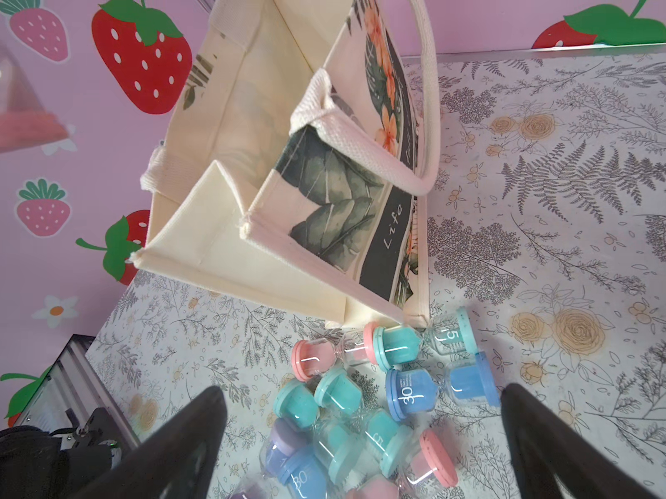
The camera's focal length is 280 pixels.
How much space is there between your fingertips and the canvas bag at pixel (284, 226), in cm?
About 8.7 cm straight-line.

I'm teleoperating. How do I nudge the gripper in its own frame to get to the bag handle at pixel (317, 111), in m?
It's 0.022 m to the left, 0.081 m up and 0.082 m forward.

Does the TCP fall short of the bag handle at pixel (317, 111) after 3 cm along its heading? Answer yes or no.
yes

